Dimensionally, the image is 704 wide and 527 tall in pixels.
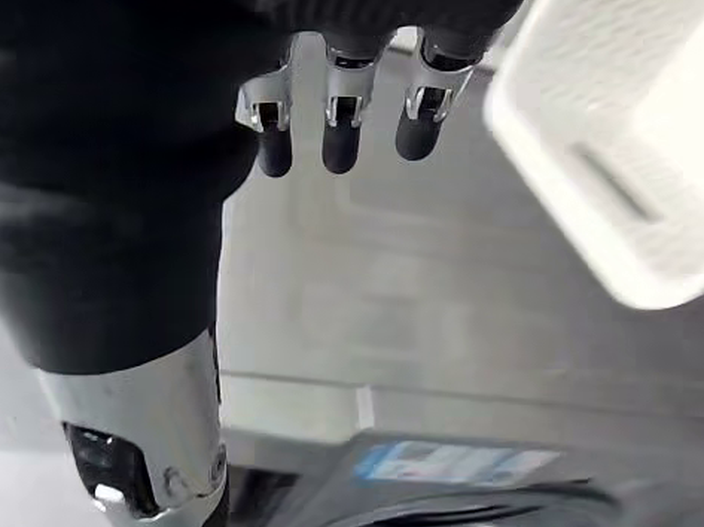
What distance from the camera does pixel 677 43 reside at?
401mm

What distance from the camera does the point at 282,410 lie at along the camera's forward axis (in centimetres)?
28.6

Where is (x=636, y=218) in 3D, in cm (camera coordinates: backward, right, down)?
(-32.1, 18.3, -3.0)

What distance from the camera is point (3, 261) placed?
0.050m

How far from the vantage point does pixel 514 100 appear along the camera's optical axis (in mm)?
429

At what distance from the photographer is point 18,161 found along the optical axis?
44mm

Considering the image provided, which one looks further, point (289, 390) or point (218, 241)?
point (289, 390)

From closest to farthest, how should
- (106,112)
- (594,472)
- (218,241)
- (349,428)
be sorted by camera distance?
(106,112)
(218,241)
(349,428)
(594,472)

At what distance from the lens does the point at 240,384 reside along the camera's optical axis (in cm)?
28.8

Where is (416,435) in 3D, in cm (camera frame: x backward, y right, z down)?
(-30.2, 4.1, 11.3)

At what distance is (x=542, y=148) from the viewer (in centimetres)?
38.5

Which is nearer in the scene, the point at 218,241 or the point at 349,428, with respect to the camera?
the point at 218,241

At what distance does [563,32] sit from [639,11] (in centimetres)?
5.4

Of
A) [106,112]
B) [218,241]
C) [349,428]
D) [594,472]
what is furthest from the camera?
[594,472]

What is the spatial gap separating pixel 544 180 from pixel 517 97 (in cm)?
10.7

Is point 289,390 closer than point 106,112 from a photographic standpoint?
No

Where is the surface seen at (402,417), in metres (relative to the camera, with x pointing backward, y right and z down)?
(-0.307, 0.033, 0.103)

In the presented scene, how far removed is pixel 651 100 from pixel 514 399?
285 millimetres

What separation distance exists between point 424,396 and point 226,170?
0.292 meters

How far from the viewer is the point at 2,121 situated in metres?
0.041

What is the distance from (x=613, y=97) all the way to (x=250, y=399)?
15.85 inches

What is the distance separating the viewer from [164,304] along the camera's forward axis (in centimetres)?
6.2

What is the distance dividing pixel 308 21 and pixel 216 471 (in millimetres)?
80
